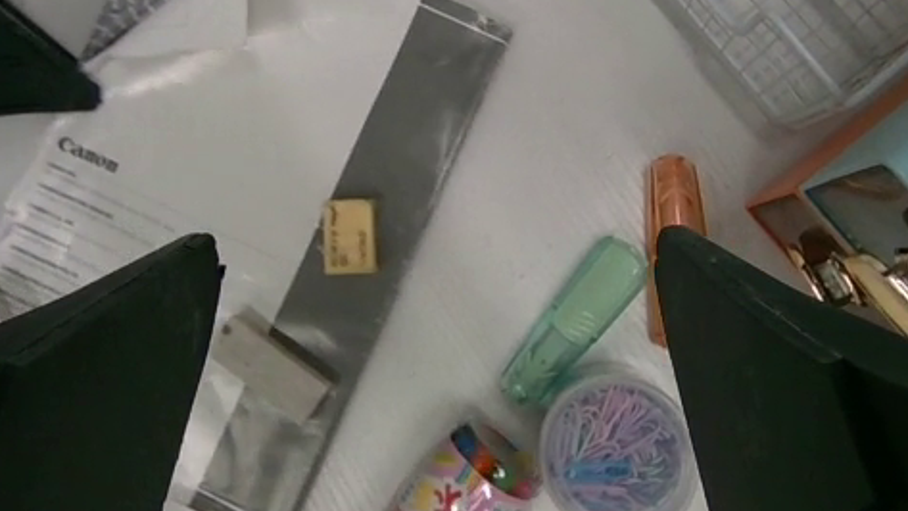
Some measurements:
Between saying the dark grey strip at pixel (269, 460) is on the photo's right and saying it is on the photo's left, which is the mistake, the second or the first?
the first
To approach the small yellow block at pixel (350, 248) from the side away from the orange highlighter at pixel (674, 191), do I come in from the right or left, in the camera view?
left
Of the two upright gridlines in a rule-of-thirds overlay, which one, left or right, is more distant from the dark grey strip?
right
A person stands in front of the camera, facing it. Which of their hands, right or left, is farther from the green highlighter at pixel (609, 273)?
right
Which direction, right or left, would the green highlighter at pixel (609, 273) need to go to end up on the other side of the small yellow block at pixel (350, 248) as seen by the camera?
left
